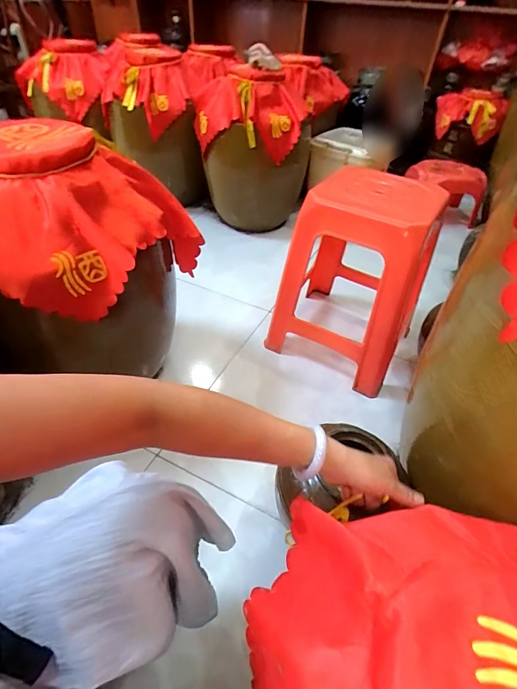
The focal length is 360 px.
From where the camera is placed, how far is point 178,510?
36.7 cm

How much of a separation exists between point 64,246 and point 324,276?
802mm

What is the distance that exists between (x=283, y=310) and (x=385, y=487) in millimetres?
612

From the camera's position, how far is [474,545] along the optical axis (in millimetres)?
333

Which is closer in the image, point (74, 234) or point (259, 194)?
point (74, 234)

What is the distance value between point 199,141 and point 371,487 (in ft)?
4.597

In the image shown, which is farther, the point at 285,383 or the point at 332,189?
the point at 285,383

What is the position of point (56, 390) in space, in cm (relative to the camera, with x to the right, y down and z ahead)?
(-15.5, 3.5, 27.4)

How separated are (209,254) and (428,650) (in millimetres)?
1295

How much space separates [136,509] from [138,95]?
1.359 m

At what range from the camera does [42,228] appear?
0.531 meters

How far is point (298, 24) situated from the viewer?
5.563 feet

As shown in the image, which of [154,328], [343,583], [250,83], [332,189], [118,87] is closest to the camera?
[343,583]

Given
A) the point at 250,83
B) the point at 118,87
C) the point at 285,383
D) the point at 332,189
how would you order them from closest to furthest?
the point at 332,189
the point at 285,383
the point at 250,83
the point at 118,87

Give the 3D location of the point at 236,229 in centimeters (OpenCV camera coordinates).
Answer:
(-9.4, -49.0, 152.6)

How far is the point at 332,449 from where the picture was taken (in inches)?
15.48

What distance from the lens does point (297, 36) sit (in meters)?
1.772

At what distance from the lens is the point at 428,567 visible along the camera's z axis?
1.017ft

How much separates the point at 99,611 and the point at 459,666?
299mm

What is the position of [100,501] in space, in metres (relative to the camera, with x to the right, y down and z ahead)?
(-0.158, 0.157, 0.357)

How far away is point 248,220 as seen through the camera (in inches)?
59.10

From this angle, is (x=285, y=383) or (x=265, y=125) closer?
(x=285, y=383)

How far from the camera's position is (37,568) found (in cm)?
33.0
